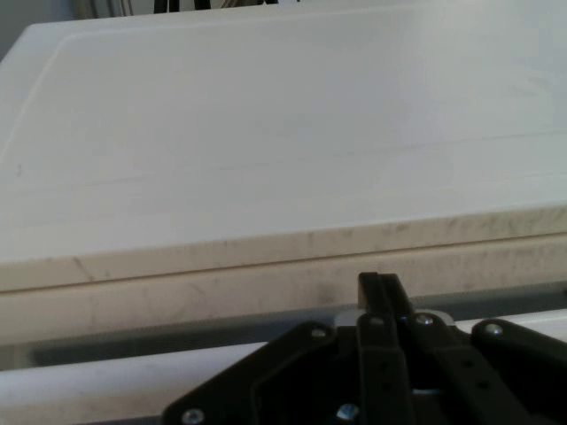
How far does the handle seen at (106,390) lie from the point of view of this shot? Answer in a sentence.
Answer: The range from the camera to the handle seen at (106,390) is 193 millimeters.
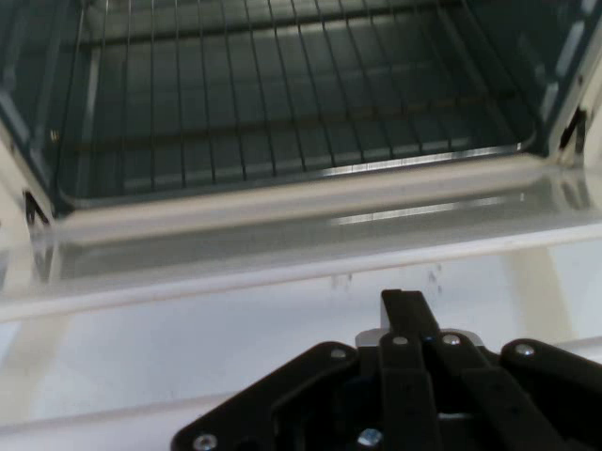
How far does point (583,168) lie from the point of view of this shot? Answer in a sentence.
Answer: The range from the camera to point (583,168) is 432 millimeters.
